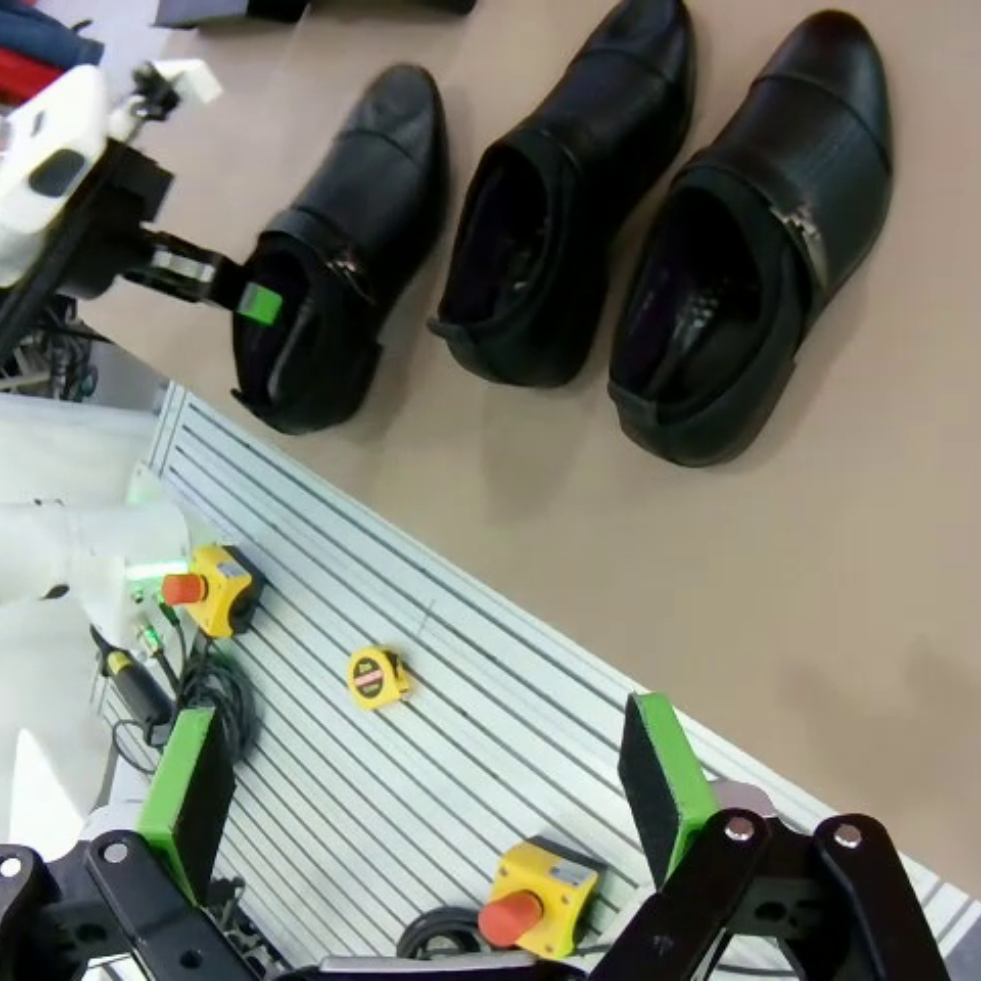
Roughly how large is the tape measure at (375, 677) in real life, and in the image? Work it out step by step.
Real size ~ 5.8 cm
Opposite edges: (364, 648), (387, 704)
Apparent size = sqrt((387 - 364)**2 + (704 - 648)**2) = 61 px
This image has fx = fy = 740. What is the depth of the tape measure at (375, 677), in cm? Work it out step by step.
Distance from the camera = focal length * real size / apparent size = 740 * 5.8 / 61 = 70.4 cm
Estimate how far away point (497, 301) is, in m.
0.383
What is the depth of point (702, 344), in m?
0.346
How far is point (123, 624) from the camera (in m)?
0.872
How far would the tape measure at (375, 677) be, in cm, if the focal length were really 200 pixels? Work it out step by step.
Distance from the camera = focal length * real size / apparent size = 200 * 5.8 / 61 = 19.0 cm
